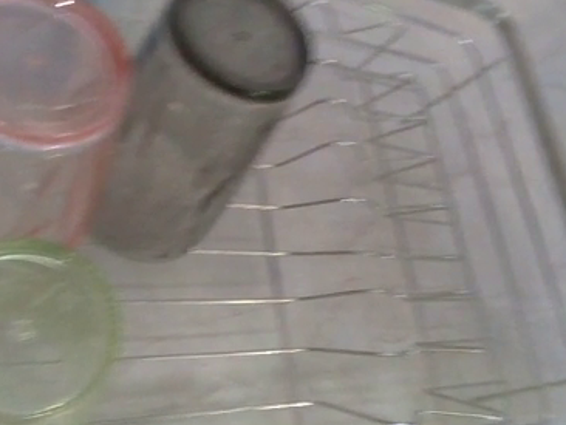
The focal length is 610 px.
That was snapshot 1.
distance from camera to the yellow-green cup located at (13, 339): 6.9 in
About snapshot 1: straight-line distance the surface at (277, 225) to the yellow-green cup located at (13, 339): 9.9 in
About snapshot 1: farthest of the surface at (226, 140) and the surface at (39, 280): the surface at (226, 140)
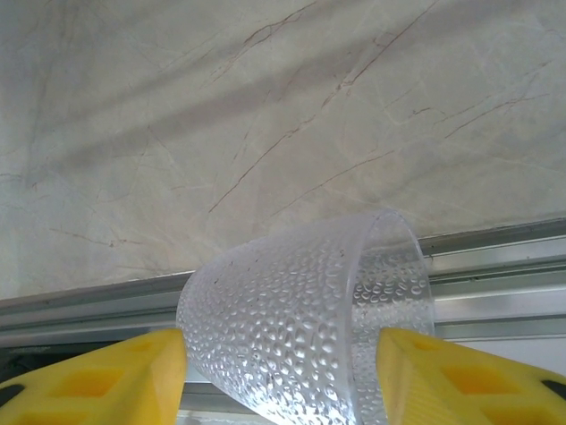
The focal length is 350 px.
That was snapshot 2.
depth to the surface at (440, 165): 4.9 in
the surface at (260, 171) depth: 6.0 in
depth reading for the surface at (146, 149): 6.8 in
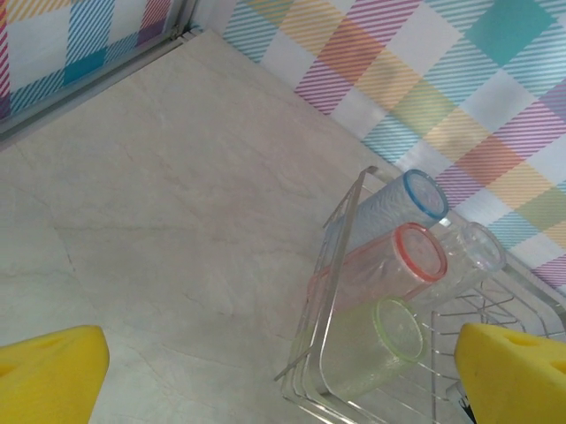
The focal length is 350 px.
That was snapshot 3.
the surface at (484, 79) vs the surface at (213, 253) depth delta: 7.7 in
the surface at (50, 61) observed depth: 16.6 in
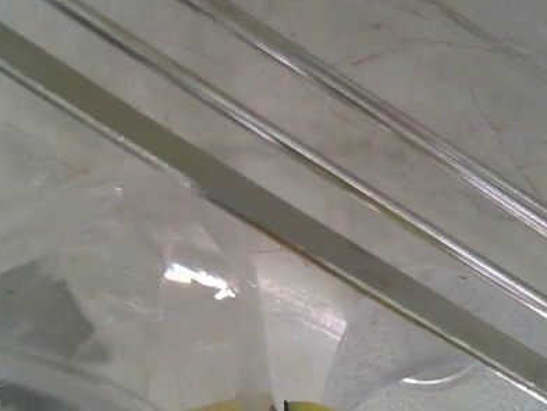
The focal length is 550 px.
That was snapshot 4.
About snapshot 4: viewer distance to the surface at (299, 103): 7.0 in
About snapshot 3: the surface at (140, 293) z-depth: 13.2 in
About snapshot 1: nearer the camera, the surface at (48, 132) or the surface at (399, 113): the surface at (48, 132)
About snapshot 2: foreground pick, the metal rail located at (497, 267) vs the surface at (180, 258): the metal rail located at (497, 267)
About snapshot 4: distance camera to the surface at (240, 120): 7.1 in
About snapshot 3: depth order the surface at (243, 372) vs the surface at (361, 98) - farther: the surface at (361, 98)
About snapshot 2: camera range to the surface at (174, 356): 3.2 in
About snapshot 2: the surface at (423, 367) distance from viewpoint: 2.7 in
